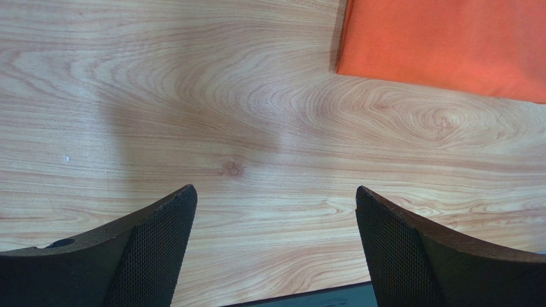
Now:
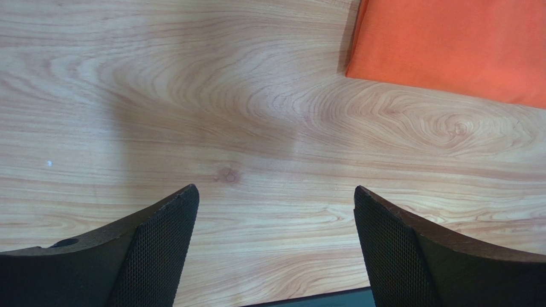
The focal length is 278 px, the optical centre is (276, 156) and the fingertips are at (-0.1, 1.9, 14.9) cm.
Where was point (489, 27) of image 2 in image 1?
[463, 26]
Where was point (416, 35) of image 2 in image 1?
[399, 34]
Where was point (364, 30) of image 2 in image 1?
[350, 31]
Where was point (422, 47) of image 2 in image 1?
[405, 45]
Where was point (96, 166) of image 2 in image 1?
[109, 161]
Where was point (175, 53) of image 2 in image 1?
[182, 55]
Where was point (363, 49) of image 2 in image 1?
[351, 48]
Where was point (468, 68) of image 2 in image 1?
[448, 63]
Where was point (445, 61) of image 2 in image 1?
[426, 57]
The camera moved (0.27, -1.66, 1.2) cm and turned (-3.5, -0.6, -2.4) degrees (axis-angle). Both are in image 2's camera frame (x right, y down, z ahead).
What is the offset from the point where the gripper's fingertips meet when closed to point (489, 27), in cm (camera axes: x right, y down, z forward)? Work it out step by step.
Same point in image 1: (463, 26)
Lens distortion: small
Without the rotation = (463, 26) rotated by (3.5, 0.6, 2.4) degrees = (479, 12)
Disparity in y = 12 - 27 = -15 px
Pixels from centre = 12 - 156 = -144 px
Depth = (focal length * move down - pixels from centre * move ahead) / disparity = (278 * (-1.66) - (-144) * 1.2) / (-15) = (-461.48 - (-172.8)) / (-15) = -288.68 / (-15) = 19.2 cm
Right of the camera ≈ 14.9 cm
Down from the camera ≈ -9.0 cm
From the fingertips = (right, down, depth) - fingertips = (14.9, -9.0, 19.2) - (-0.1, 1.9, 14.9) = (15.0, -10.9, 4.3) cm
Between the fingers? no
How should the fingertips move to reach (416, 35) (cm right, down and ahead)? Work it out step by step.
Same point in image 1: (399, 34)
Lens distortion: small
Without the rotation = (399, 34) rotated by (3.5, 0.6, 2.4) degrees = (412, 18)
Disparity in y = 18 - 35 = -17 px
Pixels from centre = 18 - 156 = -138 px
Depth = (focal length * move down - pixels from centre * move ahead) / disparity = (278 * (-1.66) - (-138) * 1.2) / (-17) = (-461.48 - (-165.6)) / (-17) = -295.88 / (-17) = 17.4 cm
Right of the camera ≈ 8.9 cm
Down from the camera ≈ -7.7 cm
From the fingertips = (right, down, depth) - fingertips = (8.9, -7.7, 17.4) - (-0.1, 1.9, 14.9) = (9.0, -9.6, 2.5) cm
Between the fingers? no
